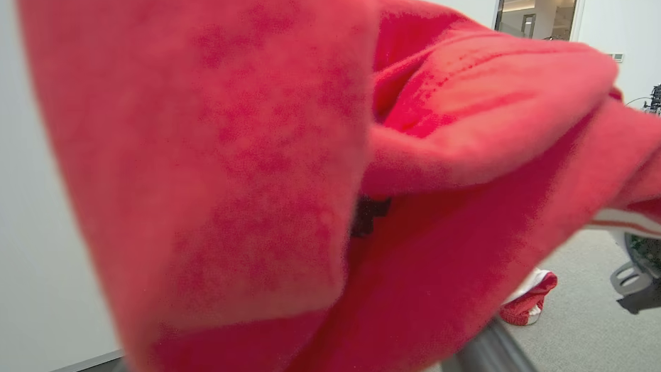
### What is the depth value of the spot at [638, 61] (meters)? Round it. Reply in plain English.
Measured from the camera, the spot at [638, 61] is 3.29 meters away.

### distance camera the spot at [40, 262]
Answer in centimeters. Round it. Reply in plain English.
The spot at [40, 262] has a depth from the camera of 61 centimeters.

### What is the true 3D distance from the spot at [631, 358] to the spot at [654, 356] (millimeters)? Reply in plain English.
The straight-line distance between the spot at [631, 358] and the spot at [654, 356] is 41 millimeters.

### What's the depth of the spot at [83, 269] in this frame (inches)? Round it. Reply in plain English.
The distance from the camera to the spot at [83, 269] is 26 inches.

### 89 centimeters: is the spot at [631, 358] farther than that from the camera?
Nope

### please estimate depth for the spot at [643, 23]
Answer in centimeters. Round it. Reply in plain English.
The distance between the lens and the spot at [643, 23] is 322 centimeters.

